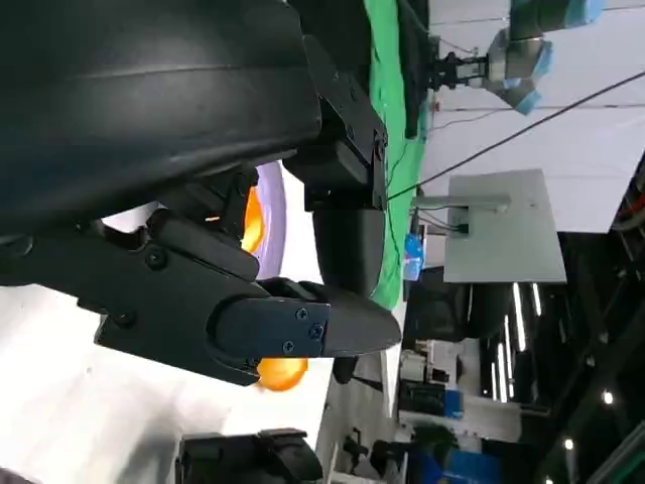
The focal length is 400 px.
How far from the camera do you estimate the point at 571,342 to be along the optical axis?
12.080 ft

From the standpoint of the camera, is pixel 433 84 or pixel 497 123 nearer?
pixel 433 84

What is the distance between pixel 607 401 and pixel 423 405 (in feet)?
6.189

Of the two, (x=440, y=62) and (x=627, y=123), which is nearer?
(x=440, y=62)

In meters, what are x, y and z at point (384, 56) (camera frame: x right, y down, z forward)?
(0.090, -0.296, 0.625)

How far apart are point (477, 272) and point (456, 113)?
767 mm

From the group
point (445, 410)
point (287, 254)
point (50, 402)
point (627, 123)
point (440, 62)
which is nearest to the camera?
point (50, 402)

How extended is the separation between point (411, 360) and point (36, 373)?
4.880 metres

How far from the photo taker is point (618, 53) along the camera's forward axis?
141.0 centimetres

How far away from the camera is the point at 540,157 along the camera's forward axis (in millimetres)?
1664

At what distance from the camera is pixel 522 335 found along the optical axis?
14.197ft

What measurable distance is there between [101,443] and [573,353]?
4.295 m

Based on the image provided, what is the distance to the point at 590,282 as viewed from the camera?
3.256 meters

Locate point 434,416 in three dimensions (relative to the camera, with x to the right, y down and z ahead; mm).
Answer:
(1193, 1939, 4400)

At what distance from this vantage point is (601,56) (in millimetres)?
1426

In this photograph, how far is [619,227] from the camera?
3017mm

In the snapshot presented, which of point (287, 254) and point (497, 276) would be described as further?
point (497, 276)

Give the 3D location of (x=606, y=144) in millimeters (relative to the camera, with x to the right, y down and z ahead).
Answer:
(1111, -396, 1566)

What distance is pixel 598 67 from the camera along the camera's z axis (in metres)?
1.445

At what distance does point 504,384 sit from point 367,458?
6.311 ft

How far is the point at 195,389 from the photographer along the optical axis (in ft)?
1.088

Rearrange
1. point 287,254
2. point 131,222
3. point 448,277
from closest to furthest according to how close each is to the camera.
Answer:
point 131,222
point 287,254
point 448,277

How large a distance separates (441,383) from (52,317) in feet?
15.483
